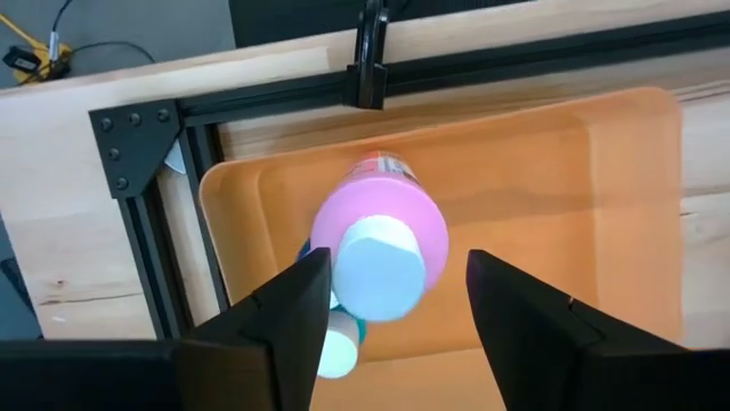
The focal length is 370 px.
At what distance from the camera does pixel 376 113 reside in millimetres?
252

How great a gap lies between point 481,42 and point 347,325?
19.2cm

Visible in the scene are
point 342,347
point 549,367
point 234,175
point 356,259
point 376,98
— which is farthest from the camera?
point 234,175

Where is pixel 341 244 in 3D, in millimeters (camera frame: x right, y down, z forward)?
(-8, 11, 110)

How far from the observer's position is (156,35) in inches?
40.46

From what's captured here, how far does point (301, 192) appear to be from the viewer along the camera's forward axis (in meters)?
0.27

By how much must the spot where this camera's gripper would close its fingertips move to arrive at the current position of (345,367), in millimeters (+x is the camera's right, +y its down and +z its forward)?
(-21, 60, 74)

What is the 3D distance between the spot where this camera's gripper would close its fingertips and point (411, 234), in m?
0.01

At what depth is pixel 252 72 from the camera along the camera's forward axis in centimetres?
24.9

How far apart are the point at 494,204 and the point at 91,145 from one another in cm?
29.4

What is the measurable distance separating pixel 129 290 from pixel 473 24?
32.1cm

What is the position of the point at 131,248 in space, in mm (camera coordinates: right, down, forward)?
(-171, 29, 266)

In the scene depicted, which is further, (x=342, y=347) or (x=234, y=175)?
(x=234, y=175)

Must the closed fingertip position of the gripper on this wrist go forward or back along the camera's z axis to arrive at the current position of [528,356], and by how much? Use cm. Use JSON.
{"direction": "back", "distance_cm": 3.7}

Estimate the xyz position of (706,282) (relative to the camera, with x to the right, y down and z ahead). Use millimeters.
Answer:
(245, 54, 264)

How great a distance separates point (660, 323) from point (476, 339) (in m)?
0.12

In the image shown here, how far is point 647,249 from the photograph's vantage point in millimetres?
234

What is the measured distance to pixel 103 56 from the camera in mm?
1048

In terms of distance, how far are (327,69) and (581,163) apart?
0.602ft

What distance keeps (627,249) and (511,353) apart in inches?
9.44

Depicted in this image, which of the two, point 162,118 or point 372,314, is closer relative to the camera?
point 372,314

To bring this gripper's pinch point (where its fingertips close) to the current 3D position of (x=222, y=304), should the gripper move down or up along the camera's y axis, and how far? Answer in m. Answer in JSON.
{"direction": "down", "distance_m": 0.055}

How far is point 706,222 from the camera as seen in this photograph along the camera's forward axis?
0.835ft

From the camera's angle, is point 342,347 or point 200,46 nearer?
point 342,347

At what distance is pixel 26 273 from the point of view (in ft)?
0.97

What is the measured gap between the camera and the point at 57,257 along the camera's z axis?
0.29 m

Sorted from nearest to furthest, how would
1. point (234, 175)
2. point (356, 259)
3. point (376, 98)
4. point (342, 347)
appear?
1. point (356, 259)
2. point (342, 347)
3. point (376, 98)
4. point (234, 175)
